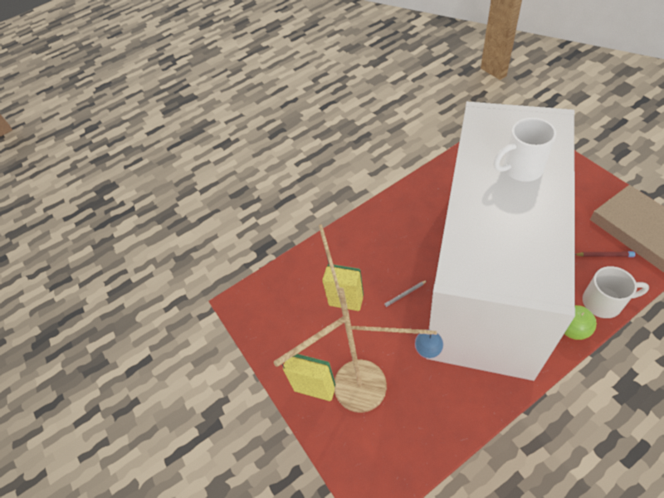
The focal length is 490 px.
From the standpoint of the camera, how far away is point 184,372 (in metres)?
2.030

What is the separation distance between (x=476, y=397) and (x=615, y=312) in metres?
0.345

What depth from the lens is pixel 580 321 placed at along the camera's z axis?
973 millimetres

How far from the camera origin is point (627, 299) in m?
0.971

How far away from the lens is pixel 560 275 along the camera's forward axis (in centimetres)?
79.0

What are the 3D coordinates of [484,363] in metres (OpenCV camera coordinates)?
(0.303, 0.227, 0.973)

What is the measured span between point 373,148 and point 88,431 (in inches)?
73.60

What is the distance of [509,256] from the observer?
0.822 metres

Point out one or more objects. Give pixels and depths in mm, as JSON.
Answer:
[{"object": "sponge", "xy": [346, 281], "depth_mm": 863}, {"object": "ball", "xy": [429, 345], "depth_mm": 727}, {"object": "marker", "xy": [606, 254], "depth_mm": 1109}]

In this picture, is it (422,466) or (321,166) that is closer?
(422,466)

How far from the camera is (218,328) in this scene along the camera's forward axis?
2129 mm

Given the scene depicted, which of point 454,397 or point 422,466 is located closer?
point 422,466

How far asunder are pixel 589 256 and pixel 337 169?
64.24 inches

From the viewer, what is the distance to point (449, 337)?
3.018 feet

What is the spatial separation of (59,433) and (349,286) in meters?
1.686

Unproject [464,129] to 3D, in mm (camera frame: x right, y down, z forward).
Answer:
(271, -244, 1004)

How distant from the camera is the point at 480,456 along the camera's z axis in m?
1.718
